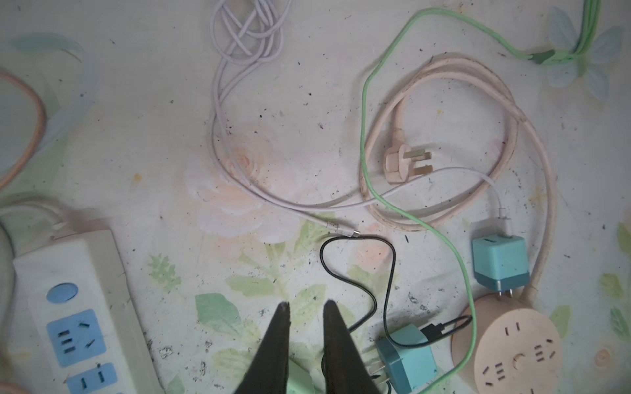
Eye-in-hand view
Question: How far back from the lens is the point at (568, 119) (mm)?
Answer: 252 mm

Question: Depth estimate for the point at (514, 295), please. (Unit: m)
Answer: 0.239 m

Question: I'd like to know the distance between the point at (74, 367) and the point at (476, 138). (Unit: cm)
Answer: 40.6 cm

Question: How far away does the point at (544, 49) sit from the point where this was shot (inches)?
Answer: 9.7 in

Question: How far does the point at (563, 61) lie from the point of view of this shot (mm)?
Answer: 246 mm

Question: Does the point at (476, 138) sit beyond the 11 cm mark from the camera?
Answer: Yes

